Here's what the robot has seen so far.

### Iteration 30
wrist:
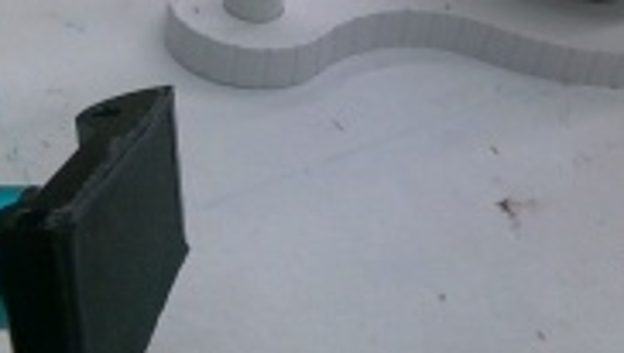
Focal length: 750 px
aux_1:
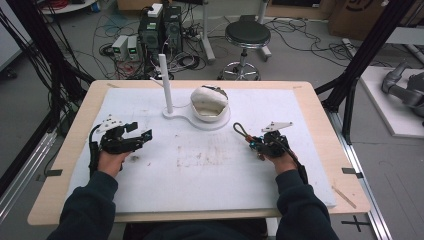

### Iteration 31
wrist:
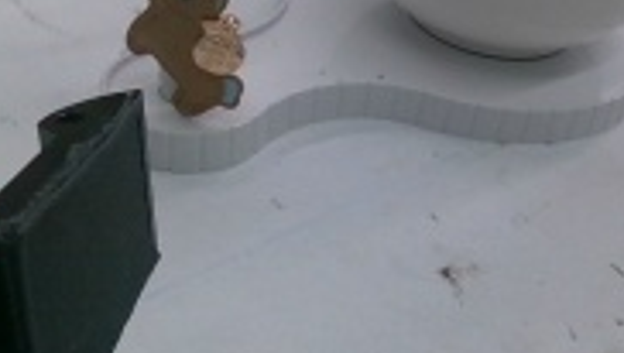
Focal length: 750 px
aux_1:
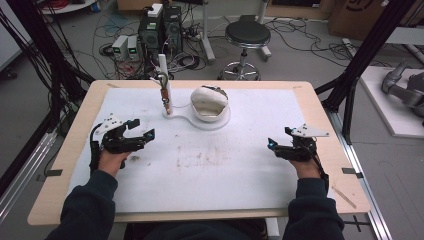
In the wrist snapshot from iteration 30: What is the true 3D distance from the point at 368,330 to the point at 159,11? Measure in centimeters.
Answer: 14.6 cm.
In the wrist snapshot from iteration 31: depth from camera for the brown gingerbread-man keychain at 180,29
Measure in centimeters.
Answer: 23.1 cm.
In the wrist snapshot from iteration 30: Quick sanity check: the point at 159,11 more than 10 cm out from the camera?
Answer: Yes.
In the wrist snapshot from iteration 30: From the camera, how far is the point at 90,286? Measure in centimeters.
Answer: 7.7 cm.
